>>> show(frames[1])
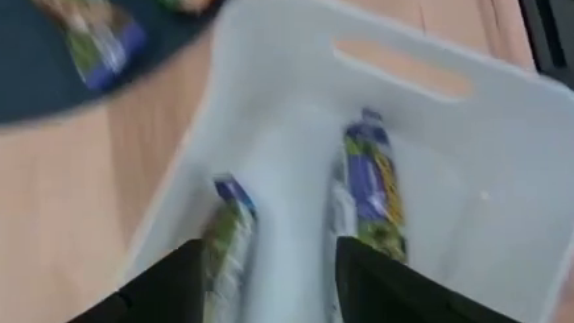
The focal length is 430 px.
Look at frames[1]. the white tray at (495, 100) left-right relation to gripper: Right.
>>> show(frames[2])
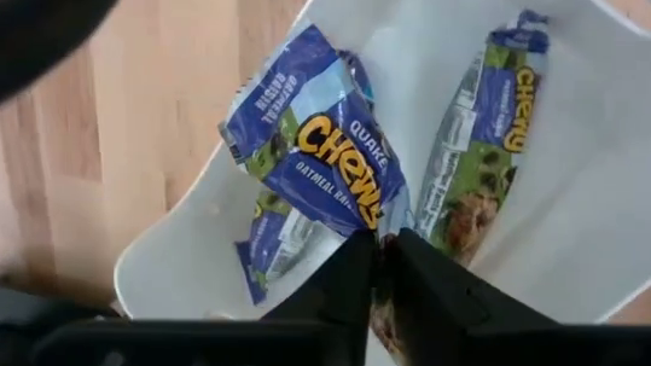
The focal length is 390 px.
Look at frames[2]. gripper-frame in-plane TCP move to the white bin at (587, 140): Right 0.101 metres, up 0.011 metres.
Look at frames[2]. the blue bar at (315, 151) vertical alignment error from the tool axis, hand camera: Up 0.025 metres.
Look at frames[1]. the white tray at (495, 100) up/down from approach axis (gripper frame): Up 0.029 metres.
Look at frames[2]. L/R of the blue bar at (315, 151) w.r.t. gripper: Left.
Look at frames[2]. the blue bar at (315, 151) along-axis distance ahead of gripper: 0.009 metres.
